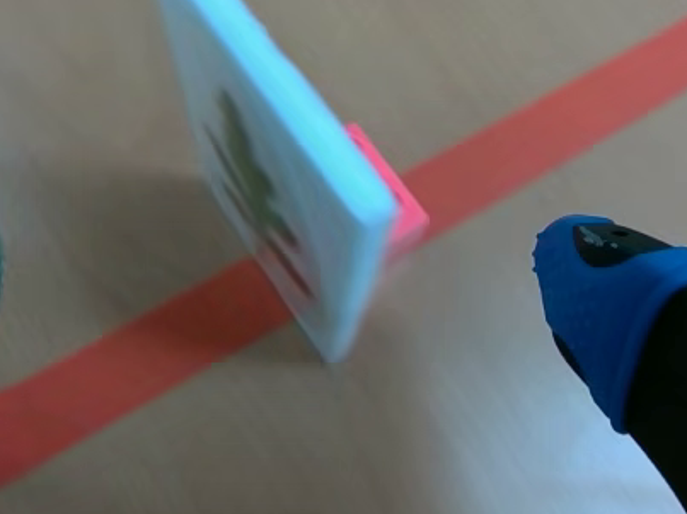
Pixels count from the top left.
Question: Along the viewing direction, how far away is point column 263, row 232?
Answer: The depth is 14.2 centimeters.

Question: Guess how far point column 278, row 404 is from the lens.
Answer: 16.7 centimeters from the camera.

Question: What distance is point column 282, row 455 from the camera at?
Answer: 16.4 centimeters.

